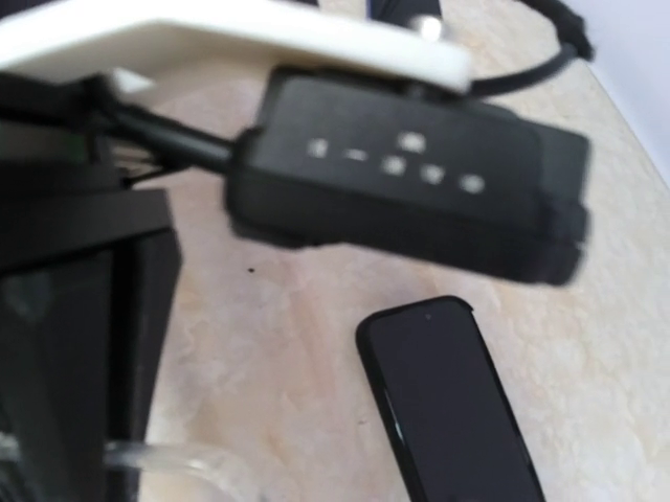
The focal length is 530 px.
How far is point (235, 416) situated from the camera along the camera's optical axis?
0.245 m

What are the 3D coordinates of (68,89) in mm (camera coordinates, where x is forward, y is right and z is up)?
(78, -42, 26)

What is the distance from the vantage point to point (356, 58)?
66 mm

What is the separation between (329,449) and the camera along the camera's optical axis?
0.833 feet

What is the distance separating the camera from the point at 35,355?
6.7 centimetres

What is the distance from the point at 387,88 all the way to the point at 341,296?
0.762ft

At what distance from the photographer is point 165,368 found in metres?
0.244

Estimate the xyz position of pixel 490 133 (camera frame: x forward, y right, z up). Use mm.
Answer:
(64, 20, 15)

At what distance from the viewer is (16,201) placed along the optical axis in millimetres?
63

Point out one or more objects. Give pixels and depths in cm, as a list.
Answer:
- table (593, 272): 37.9 cm
- black phone (450, 403): 27.6 cm

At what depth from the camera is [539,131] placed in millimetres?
65

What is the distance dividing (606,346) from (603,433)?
6.4 centimetres

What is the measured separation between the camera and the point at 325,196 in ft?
0.217

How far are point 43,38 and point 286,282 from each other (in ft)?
0.746

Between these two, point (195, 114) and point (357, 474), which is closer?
point (357, 474)

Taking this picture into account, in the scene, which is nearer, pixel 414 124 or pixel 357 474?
pixel 414 124

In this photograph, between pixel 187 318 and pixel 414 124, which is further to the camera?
pixel 187 318

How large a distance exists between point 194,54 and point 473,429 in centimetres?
25.2
